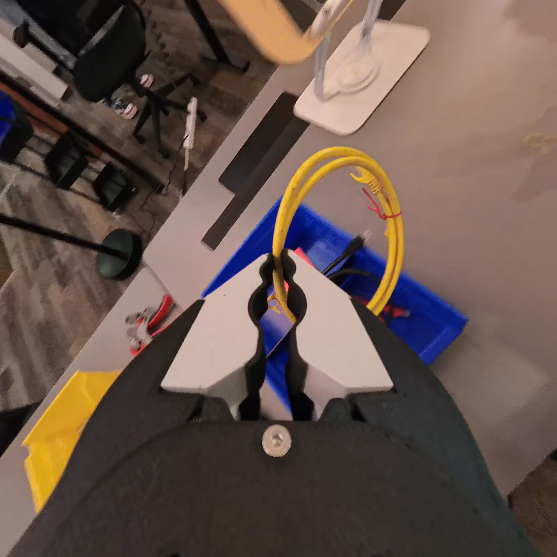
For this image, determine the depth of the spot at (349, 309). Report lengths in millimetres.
About 89 mm from the camera.
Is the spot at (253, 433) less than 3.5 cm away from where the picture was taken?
no
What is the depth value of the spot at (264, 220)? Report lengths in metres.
That's 0.364 m.
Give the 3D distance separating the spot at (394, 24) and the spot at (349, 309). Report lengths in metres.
Estimated: 0.657 m.
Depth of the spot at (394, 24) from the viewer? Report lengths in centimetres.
Estimated at 45.6 cm.
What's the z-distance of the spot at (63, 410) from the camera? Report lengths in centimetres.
The camera is 51.0 cm from the spot at (63, 410).
